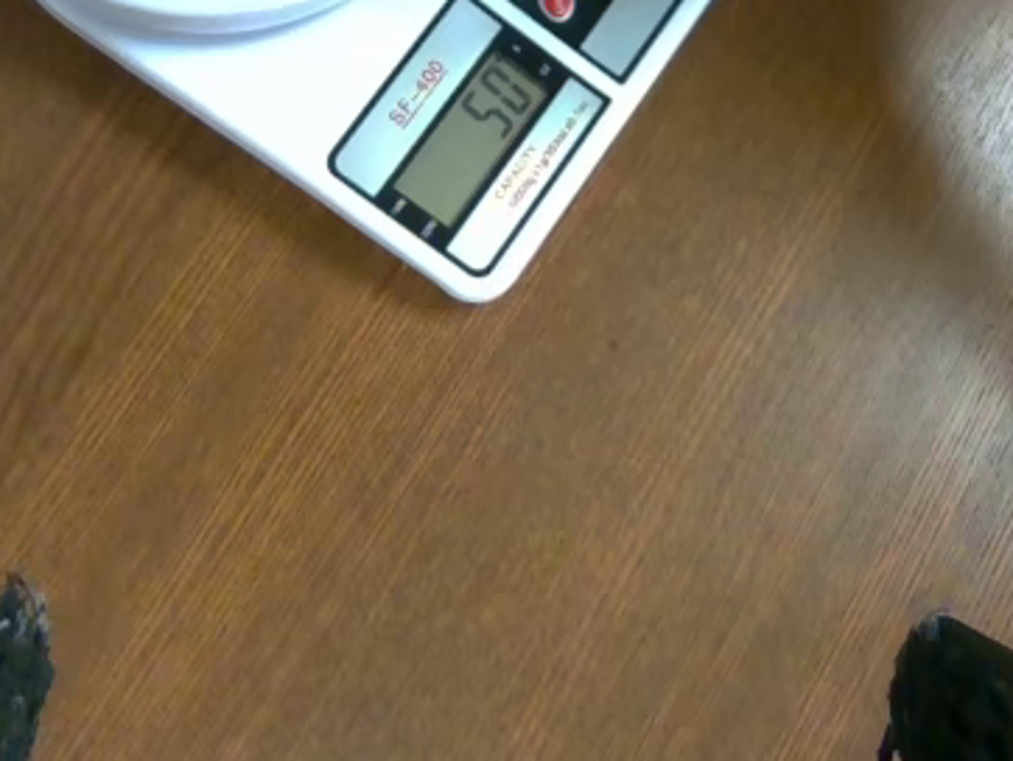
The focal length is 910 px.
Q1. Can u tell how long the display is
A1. 50 millimeters

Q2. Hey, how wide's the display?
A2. 20 millimeters

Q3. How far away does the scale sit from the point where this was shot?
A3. 263 millimeters

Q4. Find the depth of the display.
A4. 264 millimeters

